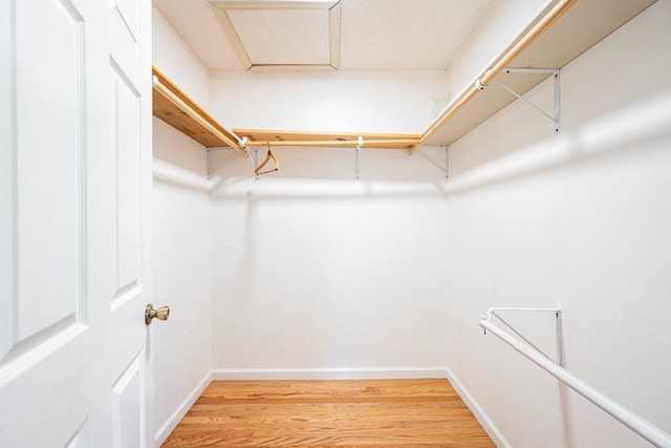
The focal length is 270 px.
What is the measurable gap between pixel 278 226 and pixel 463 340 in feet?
5.08

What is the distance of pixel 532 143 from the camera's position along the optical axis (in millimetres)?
1186

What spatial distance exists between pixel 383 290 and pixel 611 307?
4.37ft

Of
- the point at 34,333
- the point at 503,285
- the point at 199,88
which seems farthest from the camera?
the point at 199,88

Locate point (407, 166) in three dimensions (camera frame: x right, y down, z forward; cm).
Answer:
(55, -44, 204)

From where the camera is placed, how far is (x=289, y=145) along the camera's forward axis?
1.73 metres

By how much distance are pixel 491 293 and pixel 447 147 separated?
1.12m

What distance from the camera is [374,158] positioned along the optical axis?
6.70 ft

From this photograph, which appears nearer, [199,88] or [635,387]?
[635,387]

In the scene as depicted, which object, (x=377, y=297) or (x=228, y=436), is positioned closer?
(x=228, y=436)

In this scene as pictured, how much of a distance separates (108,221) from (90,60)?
325mm

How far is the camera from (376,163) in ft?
6.70

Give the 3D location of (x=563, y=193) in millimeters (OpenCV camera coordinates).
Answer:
(872, -116, 1015)

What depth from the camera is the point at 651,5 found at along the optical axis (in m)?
0.74

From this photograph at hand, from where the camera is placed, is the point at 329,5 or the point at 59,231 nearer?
the point at 59,231

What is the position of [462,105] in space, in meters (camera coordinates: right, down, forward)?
(0.60, -0.56, 1.25)

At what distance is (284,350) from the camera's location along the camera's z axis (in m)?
2.04

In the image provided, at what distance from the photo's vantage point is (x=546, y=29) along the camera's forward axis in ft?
2.59

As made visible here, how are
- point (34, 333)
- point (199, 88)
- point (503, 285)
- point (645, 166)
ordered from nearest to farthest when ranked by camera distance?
1. point (34, 333)
2. point (645, 166)
3. point (503, 285)
4. point (199, 88)

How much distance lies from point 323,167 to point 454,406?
6.13ft

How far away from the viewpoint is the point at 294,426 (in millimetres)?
1574

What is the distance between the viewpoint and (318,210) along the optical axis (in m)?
2.04

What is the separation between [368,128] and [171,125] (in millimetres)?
1315
